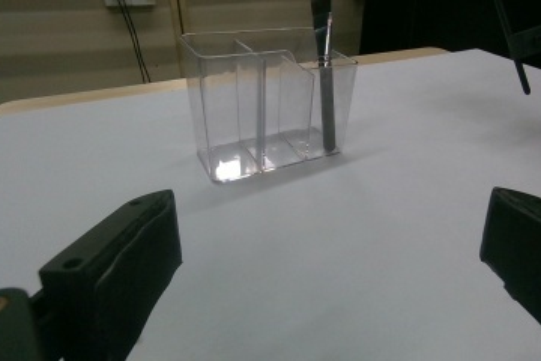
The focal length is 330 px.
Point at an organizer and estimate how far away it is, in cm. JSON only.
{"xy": [251, 69], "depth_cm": 22.0}
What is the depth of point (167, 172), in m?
0.27
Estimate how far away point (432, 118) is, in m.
0.39
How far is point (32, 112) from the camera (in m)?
0.34
